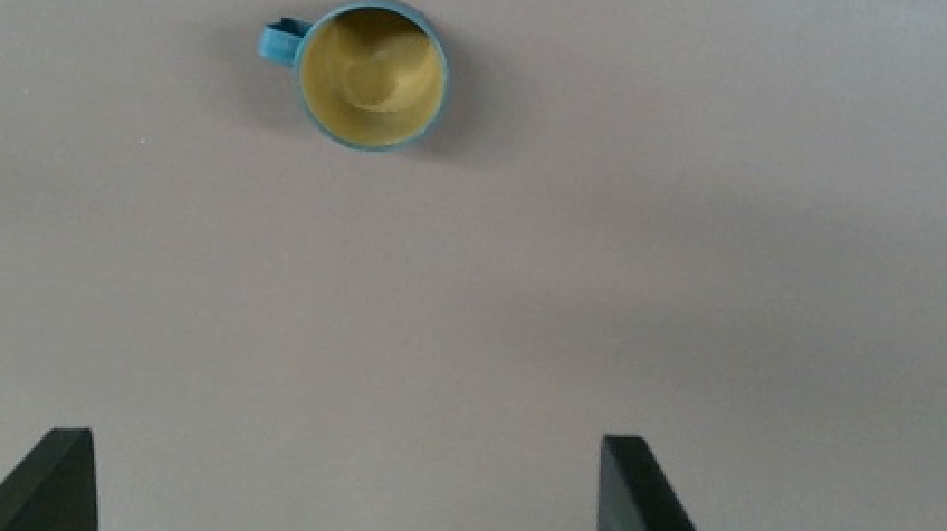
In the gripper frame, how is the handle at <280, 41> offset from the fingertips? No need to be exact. 59 millimeters left, 77 millimeters up, 328 millimeters forward
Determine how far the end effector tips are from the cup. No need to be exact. roughly 413 millimeters
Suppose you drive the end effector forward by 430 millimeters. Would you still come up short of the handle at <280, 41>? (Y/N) N
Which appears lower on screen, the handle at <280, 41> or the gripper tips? the gripper tips
